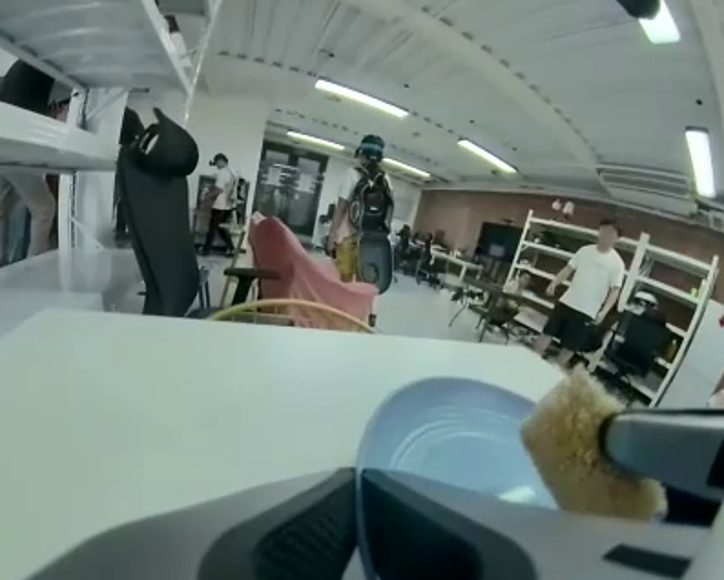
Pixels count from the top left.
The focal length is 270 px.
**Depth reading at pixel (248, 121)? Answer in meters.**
That's 4.41 meters.

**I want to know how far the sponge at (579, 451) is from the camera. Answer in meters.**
That's 0.10 meters.

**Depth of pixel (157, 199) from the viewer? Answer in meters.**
Depth: 0.71 meters.

